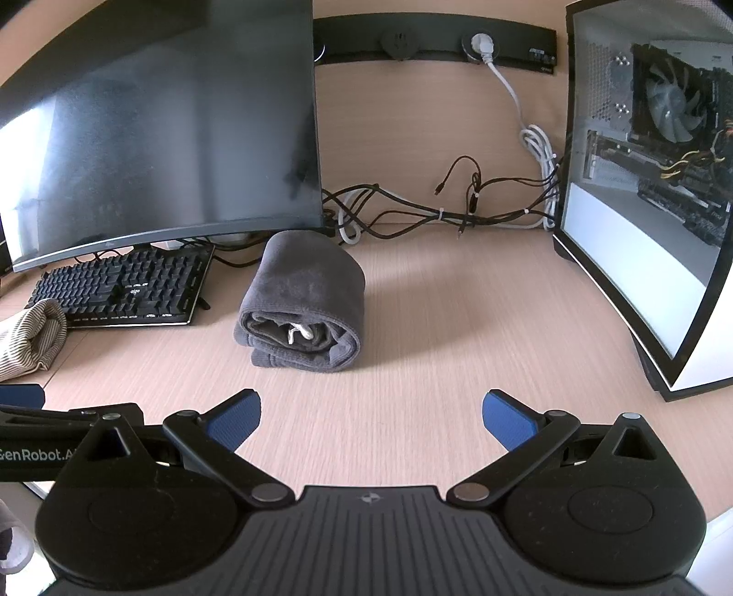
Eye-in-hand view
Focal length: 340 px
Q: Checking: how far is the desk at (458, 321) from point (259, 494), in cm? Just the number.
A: 34.3
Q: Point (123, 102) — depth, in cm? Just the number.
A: 30.1
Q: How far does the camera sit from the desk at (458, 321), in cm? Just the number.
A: 37.5
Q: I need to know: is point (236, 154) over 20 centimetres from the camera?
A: yes
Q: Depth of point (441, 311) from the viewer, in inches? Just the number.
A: 15.4
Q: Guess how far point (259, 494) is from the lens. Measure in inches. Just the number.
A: 2.2
